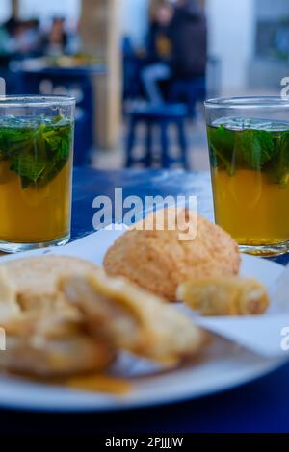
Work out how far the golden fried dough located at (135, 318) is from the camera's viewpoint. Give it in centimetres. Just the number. 50.1
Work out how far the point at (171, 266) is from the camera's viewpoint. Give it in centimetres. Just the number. 53.9
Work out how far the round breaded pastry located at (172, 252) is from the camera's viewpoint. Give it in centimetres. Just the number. 54.0
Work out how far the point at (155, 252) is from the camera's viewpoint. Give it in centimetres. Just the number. 54.0
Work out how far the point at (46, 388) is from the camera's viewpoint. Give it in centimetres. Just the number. 50.1
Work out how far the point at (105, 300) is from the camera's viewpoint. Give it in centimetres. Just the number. 50.3
